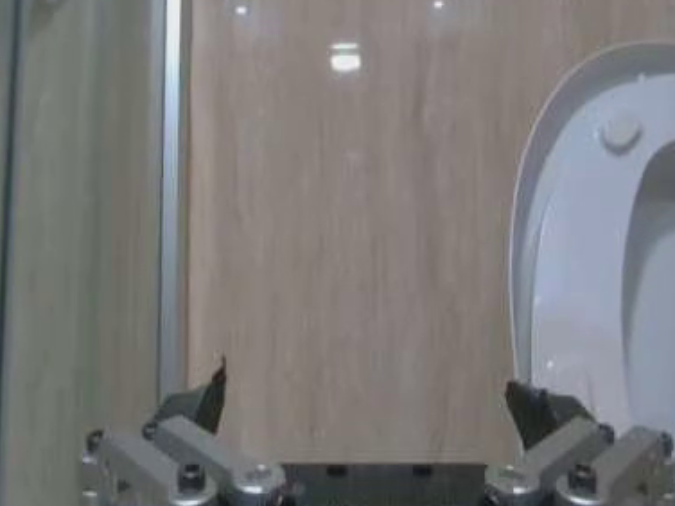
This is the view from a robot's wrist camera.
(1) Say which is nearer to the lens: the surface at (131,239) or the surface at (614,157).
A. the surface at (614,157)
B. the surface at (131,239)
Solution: A.
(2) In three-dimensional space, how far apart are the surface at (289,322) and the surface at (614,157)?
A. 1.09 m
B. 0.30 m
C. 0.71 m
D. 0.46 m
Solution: D.
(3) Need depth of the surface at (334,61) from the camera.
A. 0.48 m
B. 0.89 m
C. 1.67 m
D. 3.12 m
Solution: B.
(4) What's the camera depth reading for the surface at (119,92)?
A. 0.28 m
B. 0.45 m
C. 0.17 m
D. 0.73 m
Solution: D.
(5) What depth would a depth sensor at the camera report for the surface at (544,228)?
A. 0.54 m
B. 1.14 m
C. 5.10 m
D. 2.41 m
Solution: A.
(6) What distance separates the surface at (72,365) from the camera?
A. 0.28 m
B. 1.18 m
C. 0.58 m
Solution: C.
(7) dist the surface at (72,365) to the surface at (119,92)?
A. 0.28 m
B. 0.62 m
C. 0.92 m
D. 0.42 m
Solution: A.
